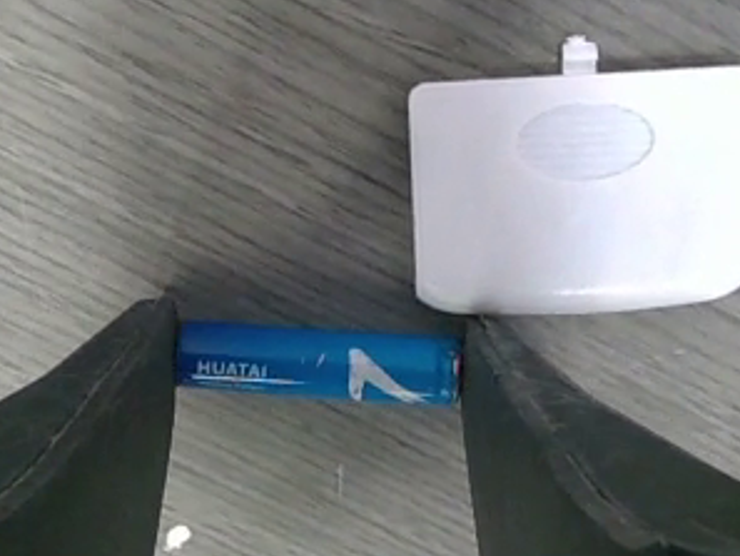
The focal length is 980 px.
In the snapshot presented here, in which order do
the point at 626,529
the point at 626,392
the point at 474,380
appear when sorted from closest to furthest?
the point at 626,529 < the point at 474,380 < the point at 626,392

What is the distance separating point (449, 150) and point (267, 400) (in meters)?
0.050

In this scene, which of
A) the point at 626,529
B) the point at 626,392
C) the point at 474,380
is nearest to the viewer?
the point at 626,529

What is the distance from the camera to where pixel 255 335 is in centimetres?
14.6

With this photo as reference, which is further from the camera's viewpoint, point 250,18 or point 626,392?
point 626,392

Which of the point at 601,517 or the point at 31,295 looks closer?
the point at 601,517

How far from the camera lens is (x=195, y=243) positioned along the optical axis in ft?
0.481

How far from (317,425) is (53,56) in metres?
0.070

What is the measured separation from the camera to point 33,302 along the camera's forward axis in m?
0.150

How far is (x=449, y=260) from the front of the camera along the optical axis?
0.143 meters

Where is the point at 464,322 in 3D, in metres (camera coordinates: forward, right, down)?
(0.152, 0.014, 0.007)

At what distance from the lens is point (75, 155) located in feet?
0.463

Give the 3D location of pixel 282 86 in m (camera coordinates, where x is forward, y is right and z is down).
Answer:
(0.138, -0.013, -0.027)

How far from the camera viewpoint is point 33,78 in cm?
13.7

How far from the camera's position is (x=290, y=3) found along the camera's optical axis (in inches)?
5.25

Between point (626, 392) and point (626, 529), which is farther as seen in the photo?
point (626, 392)

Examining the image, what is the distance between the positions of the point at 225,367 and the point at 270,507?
0.103 ft

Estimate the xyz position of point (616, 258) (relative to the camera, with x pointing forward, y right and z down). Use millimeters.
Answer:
(143, 36, -3)

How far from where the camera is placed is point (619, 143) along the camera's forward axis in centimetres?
13.7

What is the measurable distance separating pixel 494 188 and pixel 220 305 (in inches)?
1.79

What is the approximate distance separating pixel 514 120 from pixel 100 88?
0.059 metres

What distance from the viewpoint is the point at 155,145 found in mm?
141

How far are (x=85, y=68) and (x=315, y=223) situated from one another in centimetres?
4.0
